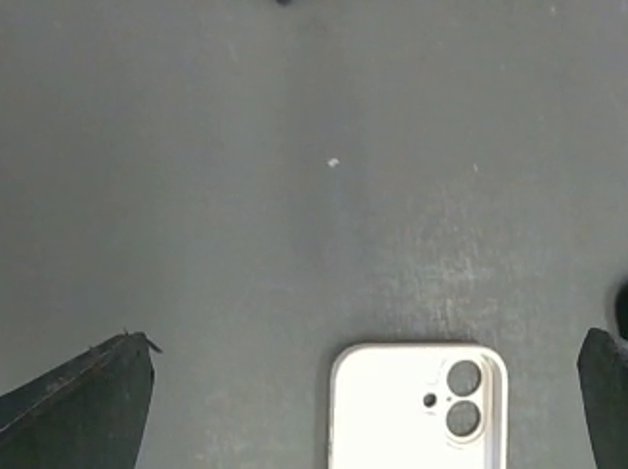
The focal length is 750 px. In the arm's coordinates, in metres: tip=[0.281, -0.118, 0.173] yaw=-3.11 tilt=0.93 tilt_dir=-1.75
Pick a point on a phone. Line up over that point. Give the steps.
Phone: pixel (417, 408)
Spot straight below the gripper: (258, 315)
Offset right in the image ~ 0.068 m
Offset up in the image ~ -0.041 m
Image right, in the arm's axes = (cos(yaw), sin(yaw)) = (cos(-3.11), sin(-3.11)) = (-1.000, -0.032)
Image up, in the arm's axes = (-sin(yaw), cos(yaw)) = (0.032, -1.000)
Move = offset right * image right + offset up * image up = 0.068 * (-1.000, -0.032) + (-0.041) * (0.032, -1.000) = (-0.069, 0.039) m
Goal = tip + move = (0.281, -0.118) + (-0.069, 0.039) = (0.212, -0.079) m
Distance to move = sqrt((-0.069)**2 + 0.039**2) = 0.079 m
Lined up before the move (within 0.02 m)? 0.079 >= 0.02, so no
